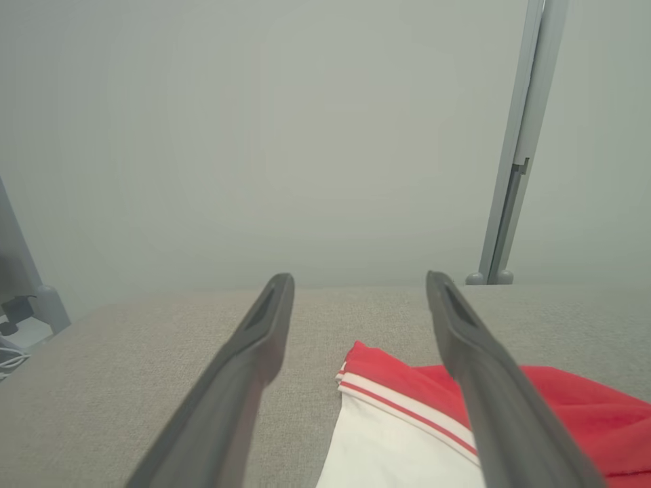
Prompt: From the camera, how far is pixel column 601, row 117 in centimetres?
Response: Approx. 60 centimetres

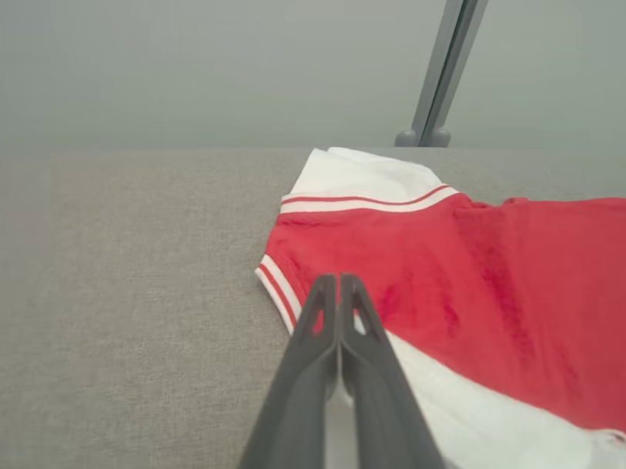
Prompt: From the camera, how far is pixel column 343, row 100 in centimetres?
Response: Approx. 65 centimetres

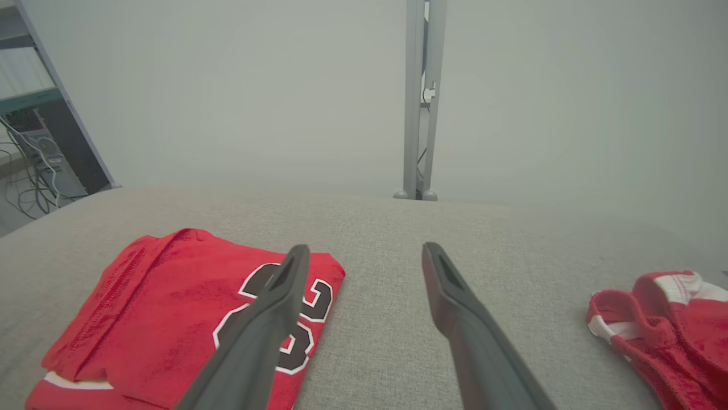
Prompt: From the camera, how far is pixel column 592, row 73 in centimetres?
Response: Approx. 52 centimetres

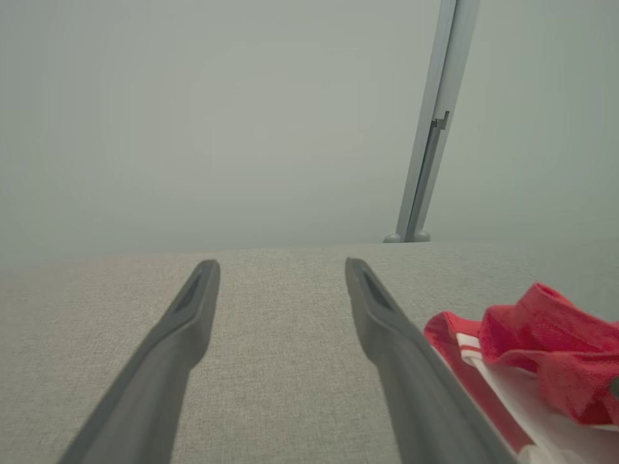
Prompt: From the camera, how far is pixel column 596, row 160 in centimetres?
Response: Approx. 75 centimetres

